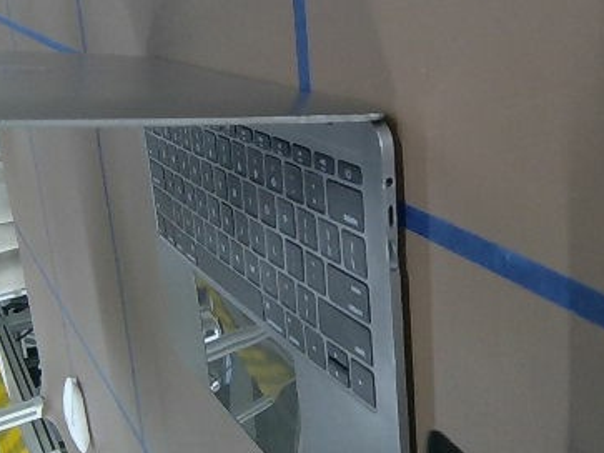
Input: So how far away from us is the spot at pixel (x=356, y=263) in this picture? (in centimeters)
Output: Roughly 29.7 centimeters from the viewpoint.
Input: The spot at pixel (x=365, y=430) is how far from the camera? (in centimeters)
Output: Its depth is about 32.4 centimeters.
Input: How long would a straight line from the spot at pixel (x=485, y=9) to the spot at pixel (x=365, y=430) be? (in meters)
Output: approx 0.186 meters
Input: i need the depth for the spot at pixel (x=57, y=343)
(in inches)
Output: Roughly 45.4 inches.
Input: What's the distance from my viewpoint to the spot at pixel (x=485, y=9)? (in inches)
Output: I'd estimate 8.3 inches.
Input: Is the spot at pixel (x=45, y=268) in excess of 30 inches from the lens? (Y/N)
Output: Y
